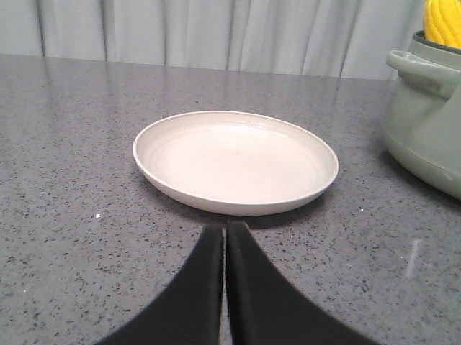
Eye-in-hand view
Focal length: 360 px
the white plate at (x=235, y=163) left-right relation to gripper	right
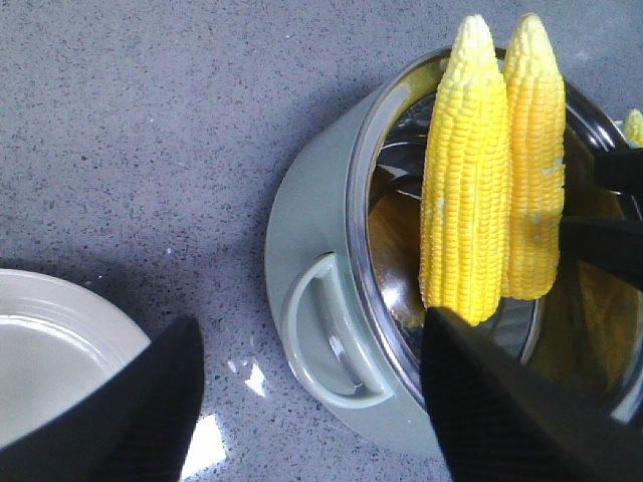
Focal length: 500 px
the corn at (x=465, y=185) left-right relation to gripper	right
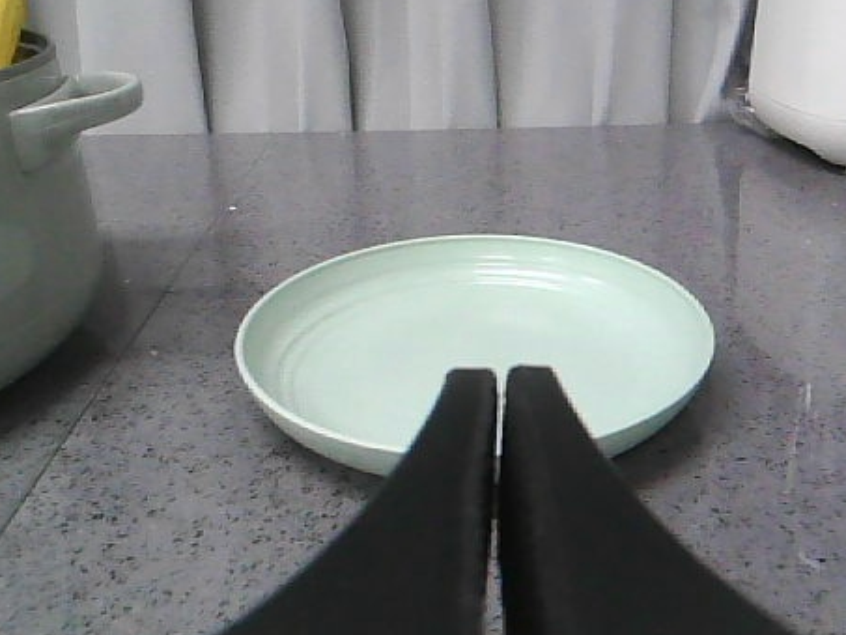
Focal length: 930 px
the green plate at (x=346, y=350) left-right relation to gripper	left
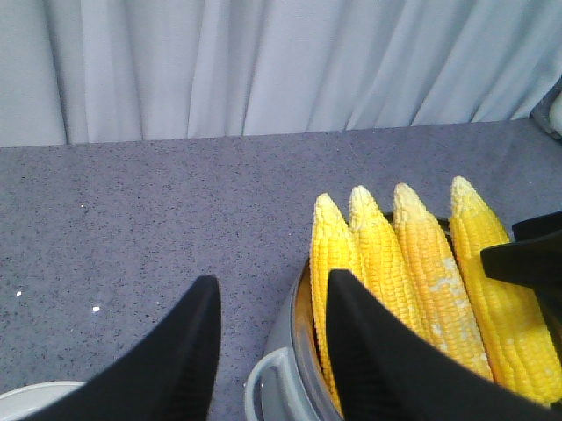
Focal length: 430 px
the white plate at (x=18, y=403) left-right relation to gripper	left
